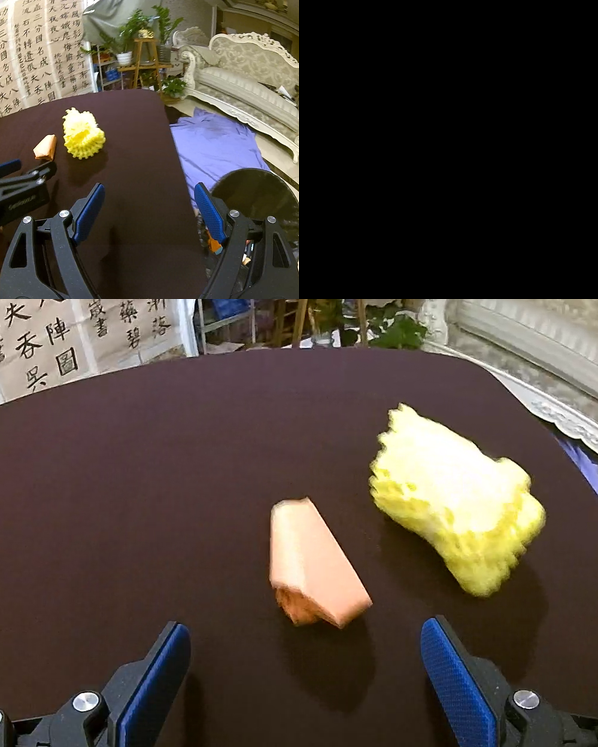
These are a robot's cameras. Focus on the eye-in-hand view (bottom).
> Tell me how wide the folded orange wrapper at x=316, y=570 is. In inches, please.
~1.1 in
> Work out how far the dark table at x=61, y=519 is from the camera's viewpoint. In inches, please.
~6.5 in
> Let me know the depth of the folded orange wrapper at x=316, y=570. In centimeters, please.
~11.8 cm
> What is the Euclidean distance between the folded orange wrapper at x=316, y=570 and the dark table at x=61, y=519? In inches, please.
~5.6 in
